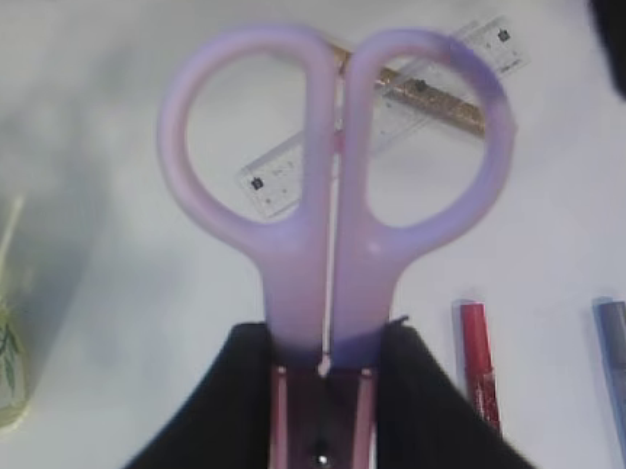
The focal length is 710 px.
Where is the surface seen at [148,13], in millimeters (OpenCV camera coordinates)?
(-88, -118, 376)

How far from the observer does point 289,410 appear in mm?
118

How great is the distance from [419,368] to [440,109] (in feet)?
0.93

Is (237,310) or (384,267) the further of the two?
(237,310)

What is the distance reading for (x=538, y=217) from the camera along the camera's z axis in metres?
0.37

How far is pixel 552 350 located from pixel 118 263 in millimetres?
223

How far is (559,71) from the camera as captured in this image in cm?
38.3

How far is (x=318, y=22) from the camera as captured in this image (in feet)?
1.25

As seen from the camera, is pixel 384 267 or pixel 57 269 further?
pixel 57 269

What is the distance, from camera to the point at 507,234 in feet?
1.22

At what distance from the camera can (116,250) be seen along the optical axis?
0.36 meters

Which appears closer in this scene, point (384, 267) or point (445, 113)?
point (384, 267)

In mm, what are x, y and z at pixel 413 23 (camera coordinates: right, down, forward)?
(54, -114, 382)

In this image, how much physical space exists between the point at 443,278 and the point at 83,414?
0.19m

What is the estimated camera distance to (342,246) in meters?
0.11

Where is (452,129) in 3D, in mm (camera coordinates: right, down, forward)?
(74, -56, 377)

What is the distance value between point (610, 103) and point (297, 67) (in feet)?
0.56

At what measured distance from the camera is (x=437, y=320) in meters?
0.36

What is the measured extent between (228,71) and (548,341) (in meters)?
0.21

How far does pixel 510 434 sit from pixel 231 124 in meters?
0.21

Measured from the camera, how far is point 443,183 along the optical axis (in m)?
0.37
